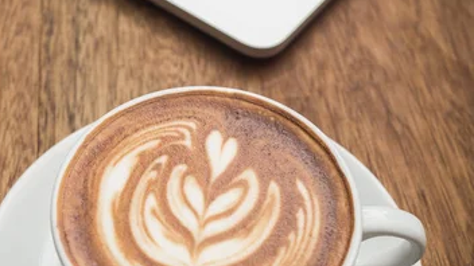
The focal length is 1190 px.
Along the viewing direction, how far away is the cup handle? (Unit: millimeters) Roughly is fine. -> 403 millimetres.
